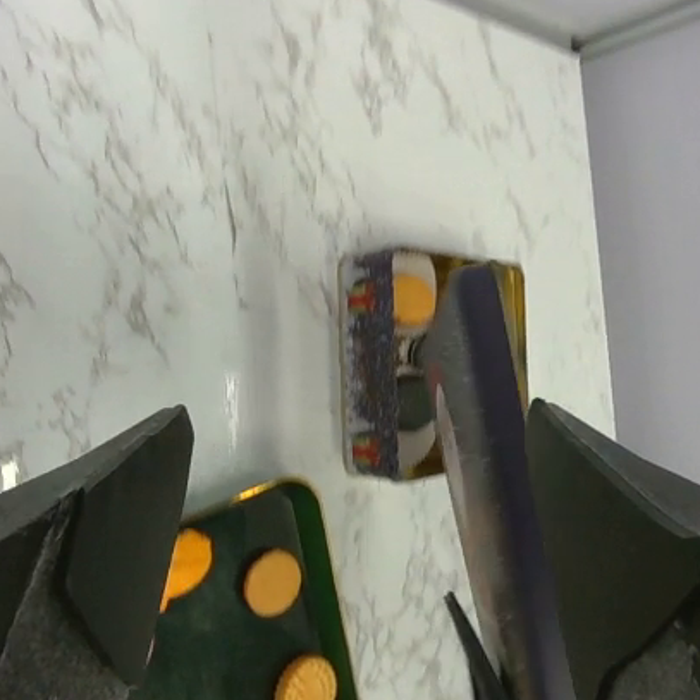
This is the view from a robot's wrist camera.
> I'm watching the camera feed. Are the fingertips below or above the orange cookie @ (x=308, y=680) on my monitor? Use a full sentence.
The fingertips appear above the orange cookie @ (x=308, y=680) in the photo.
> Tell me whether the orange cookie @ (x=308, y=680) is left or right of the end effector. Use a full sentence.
Relative to the gripper, the orange cookie @ (x=308, y=680) is on the left.
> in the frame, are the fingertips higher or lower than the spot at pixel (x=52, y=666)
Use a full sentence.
The fingertips are higher in the frame.
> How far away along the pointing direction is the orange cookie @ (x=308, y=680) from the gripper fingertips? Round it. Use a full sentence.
Ignoring sideways offset, the orange cookie @ (x=308, y=680) is ahead of the fingertips along the gripper's axis by 3 centimetres.
